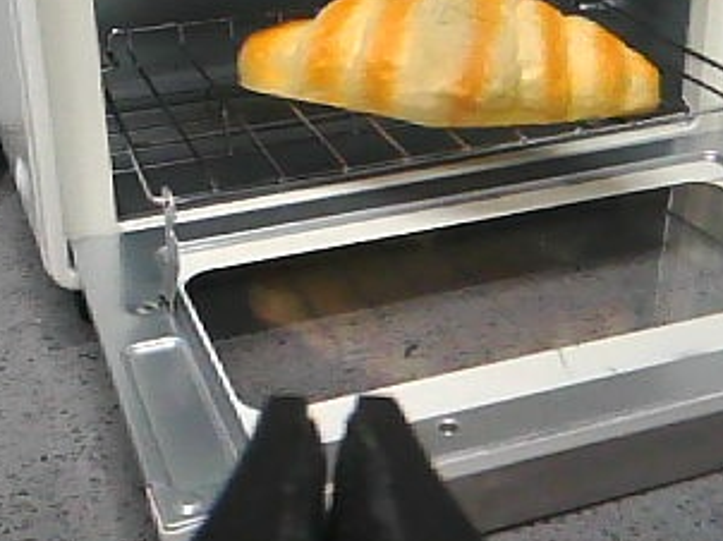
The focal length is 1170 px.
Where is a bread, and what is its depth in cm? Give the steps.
Position in the image: (436, 51)
Endpoints: (242, 46), (628, 46)
Span in pixels = 628 - 242 = 386 px
True span ≈ 14.3 cm
Depth = focal length · true span / span in pixels = 1170 · 14.3 / 386 = 43.3 cm
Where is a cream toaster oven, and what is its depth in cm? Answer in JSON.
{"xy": [606, 307], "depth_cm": 44.4}
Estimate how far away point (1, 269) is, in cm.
49.7
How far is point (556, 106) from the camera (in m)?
0.416
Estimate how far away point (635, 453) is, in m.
0.340
